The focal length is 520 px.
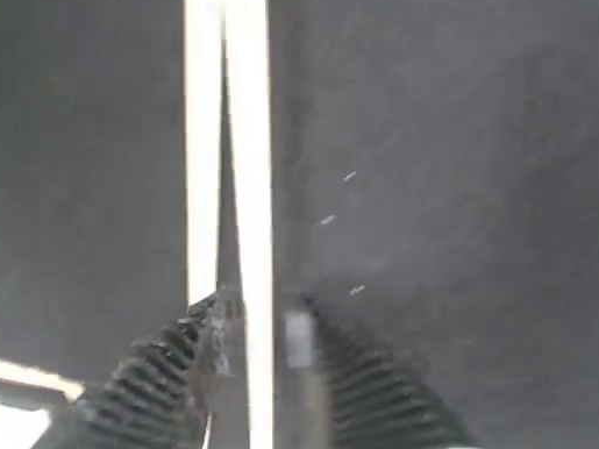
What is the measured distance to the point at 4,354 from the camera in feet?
0.51

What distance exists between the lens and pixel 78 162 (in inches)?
5.09

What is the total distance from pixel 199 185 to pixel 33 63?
46 millimetres

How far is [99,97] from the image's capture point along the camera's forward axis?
123mm

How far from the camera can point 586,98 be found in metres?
0.12

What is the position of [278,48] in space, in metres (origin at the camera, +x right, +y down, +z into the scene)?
(-0.005, -0.040, 0.120)

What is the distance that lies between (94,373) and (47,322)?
0.02 meters

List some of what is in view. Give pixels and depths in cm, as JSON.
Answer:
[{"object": "wooden chopsticks", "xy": [247, 139], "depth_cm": 12.8}]

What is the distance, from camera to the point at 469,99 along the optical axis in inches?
4.92

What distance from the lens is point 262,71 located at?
0.12 meters

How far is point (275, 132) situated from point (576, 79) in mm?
71

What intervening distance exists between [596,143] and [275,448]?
12.8 centimetres

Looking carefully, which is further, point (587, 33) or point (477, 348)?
point (477, 348)

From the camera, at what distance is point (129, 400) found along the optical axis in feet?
0.30

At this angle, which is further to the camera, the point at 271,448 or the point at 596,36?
the point at 271,448

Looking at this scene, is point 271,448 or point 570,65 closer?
point 570,65

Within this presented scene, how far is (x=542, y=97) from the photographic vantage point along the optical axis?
0.12 m

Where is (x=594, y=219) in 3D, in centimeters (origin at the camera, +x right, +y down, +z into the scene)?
(7.7, -0.1, 13.9)
